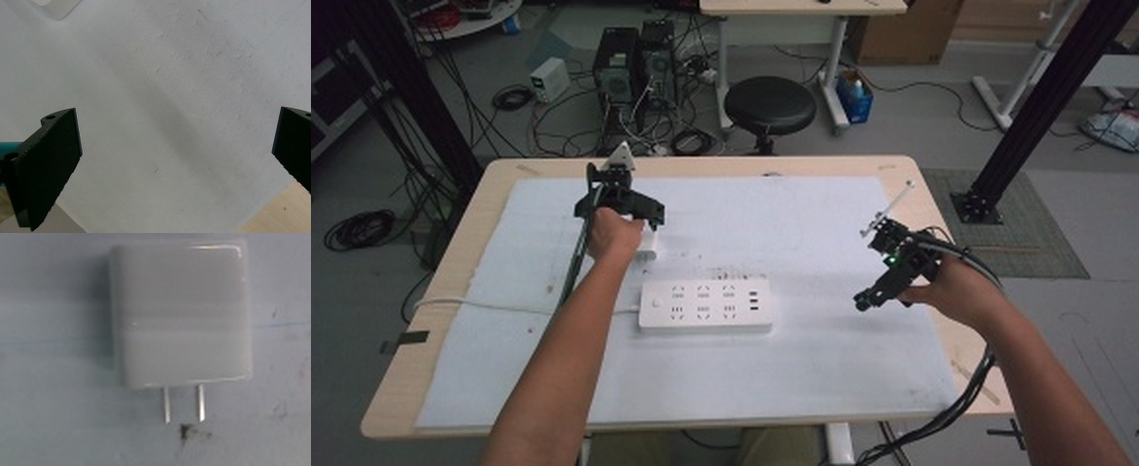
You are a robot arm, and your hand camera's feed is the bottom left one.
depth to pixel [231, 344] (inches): 5.6
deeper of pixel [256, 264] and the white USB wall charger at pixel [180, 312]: pixel [256, 264]
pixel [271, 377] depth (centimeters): 17.3
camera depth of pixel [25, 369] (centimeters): 15.8
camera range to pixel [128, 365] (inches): 5.4
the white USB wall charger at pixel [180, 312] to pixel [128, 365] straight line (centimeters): 2.4
